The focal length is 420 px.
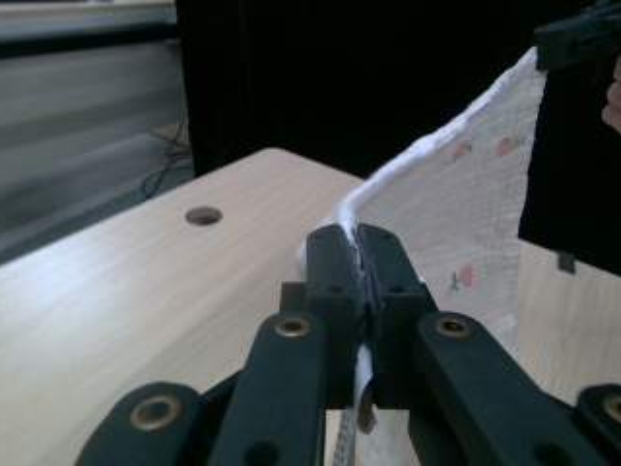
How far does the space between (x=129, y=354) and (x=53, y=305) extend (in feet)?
0.349

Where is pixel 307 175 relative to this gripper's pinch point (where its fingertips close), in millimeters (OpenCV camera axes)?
(-14, -102, 581)

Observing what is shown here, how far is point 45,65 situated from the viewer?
1329mm

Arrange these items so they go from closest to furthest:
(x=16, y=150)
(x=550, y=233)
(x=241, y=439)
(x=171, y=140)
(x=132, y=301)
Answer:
(x=241, y=439) → (x=132, y=301) → (x=550, y=233) → (x=16, y=150) → (x=171, y=140)

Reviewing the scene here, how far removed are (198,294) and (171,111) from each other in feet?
5.153

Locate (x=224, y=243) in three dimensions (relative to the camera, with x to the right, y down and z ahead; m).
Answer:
(-0.108, 0.013, 0.526)

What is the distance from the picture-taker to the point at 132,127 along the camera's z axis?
1.691 meters

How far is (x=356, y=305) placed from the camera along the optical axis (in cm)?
7.9

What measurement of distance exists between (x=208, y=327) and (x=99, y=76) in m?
1.419

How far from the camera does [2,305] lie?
1.343 feet

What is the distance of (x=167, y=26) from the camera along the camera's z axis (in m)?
1.599

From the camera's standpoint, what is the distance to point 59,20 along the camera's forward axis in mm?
1303

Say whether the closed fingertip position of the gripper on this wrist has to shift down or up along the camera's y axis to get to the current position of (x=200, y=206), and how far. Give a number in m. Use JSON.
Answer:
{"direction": "up", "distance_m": 0.044}

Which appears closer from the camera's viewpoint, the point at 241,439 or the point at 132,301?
the point at 241,439

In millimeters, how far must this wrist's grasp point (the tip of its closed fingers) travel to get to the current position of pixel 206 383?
294

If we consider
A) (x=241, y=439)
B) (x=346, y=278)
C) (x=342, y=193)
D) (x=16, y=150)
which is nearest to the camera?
(x=241, y=439)

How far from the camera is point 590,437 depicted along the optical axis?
0.173ft

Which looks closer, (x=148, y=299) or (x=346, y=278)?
(x=346, y=278)

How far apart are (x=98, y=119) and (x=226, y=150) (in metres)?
0.524

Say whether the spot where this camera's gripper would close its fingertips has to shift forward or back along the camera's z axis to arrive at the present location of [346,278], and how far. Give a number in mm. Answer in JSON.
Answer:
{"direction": "back", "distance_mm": 30}

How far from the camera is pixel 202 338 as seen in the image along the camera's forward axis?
40.1 centimetres

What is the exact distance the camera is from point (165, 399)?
0.059 m

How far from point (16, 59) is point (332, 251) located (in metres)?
1.555

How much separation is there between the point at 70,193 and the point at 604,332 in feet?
6.050

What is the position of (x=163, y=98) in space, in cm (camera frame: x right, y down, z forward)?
(-61.5, -56.6, 176.2)

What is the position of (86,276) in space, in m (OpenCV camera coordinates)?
(-0.243, 0.047, 0.454)

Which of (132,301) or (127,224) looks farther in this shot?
(127,224)
